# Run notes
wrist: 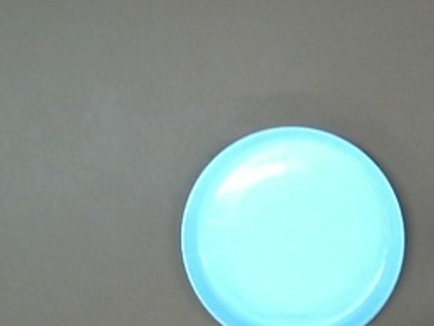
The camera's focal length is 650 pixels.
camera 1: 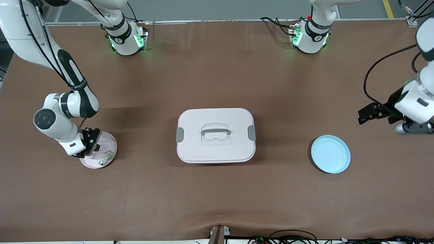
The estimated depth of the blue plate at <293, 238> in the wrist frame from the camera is 54.2 centimeters.
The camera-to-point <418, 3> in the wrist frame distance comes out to 53.2 centimeters.
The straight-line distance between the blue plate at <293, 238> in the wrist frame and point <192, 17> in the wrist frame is 20.3 centimeters.
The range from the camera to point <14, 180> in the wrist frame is 60.0 centimeters.
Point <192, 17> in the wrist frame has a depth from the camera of 57.2 centimeters.
